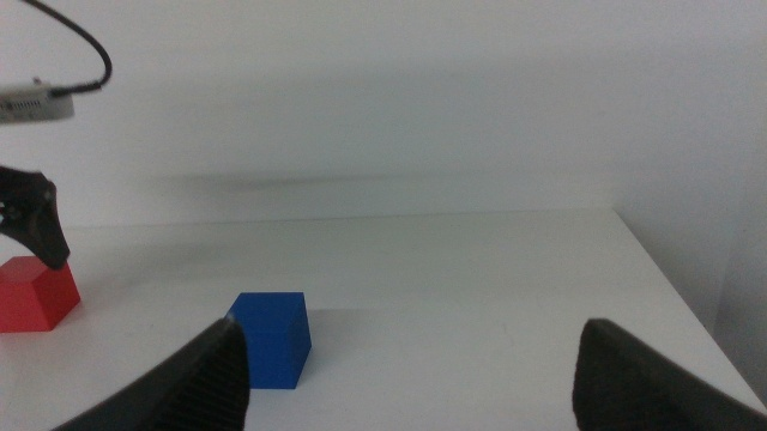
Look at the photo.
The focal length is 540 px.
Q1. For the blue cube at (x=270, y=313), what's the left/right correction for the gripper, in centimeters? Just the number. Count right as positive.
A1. -8.7

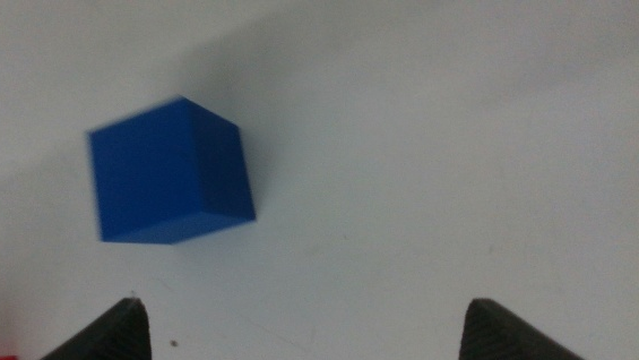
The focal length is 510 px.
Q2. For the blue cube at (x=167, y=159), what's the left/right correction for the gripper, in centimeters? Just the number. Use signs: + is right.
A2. -5.0

